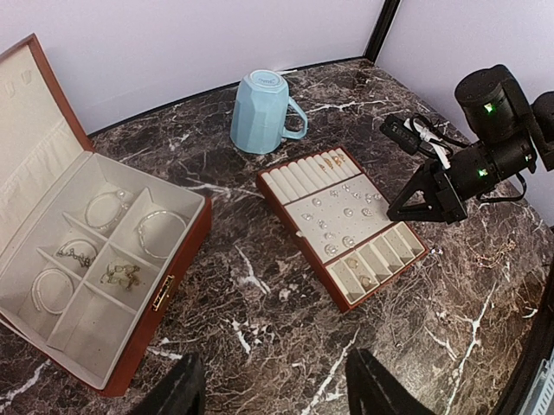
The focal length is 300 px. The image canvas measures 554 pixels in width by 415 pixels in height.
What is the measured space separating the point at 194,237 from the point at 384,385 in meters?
0.277

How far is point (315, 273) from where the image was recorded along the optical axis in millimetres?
351

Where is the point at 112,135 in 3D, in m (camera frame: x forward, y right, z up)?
(0.430, -0.258, 0.120)

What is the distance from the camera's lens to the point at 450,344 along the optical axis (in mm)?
317

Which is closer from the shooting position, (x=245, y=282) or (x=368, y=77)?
(x=245, y=282)

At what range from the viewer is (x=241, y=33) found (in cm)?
49.7

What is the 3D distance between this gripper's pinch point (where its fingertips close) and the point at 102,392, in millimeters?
208

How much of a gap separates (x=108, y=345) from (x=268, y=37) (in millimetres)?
598

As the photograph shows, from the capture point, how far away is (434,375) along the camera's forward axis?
0.292 meters

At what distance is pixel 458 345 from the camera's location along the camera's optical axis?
0.317 metres

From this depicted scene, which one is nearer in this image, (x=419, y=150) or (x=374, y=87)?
(x=419, y=150)

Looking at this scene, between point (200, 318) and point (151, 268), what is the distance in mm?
76

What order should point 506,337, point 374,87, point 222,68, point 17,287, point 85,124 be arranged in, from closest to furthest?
point 17,287 < point 506,337 < point 85,124 < point 222,68 < point 374,87

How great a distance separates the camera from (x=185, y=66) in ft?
1.578

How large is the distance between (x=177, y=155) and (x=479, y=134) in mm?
399

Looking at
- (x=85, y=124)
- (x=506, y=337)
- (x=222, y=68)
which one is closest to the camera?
(x=506, y=337)

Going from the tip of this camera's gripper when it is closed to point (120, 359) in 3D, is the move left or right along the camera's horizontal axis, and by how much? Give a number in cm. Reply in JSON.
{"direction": "left", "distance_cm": 13.3}

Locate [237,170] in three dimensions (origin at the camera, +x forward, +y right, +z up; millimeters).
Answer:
(426, -46, 55)

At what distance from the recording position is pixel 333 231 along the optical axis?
1.191 ft

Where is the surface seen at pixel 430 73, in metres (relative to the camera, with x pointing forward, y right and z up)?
(0.679, 0.444, 0.372)

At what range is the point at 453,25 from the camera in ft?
1.815

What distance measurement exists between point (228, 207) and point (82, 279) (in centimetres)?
20.4

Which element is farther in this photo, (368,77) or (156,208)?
(368,77)

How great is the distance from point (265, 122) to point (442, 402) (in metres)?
0.443

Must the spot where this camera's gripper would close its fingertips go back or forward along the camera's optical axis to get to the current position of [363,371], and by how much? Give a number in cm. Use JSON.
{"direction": "back", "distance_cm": 1.8}

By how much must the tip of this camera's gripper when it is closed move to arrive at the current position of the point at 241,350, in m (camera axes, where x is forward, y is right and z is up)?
(0.197, -0.032, -0.096)

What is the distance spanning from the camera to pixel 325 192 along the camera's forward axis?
15.65 inches
